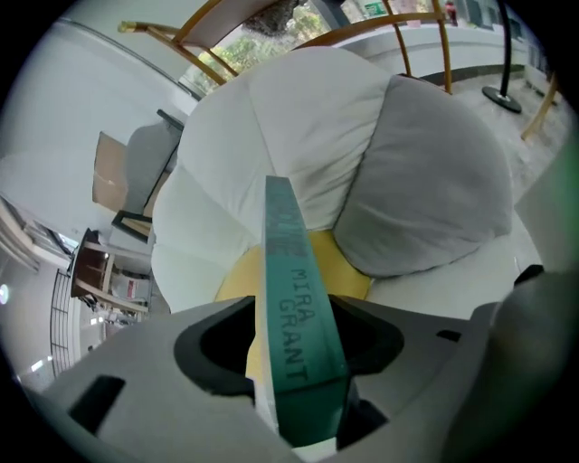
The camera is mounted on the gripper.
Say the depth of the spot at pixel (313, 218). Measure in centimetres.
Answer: 29.1 cm
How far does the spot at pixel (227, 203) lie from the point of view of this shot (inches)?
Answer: 12.4 in
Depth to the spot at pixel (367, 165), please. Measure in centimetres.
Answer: 18.9 cm
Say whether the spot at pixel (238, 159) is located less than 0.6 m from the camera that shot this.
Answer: yes
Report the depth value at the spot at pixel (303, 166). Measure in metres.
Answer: 0.230 m
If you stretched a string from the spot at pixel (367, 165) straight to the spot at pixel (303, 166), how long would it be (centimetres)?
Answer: 10.9 cm
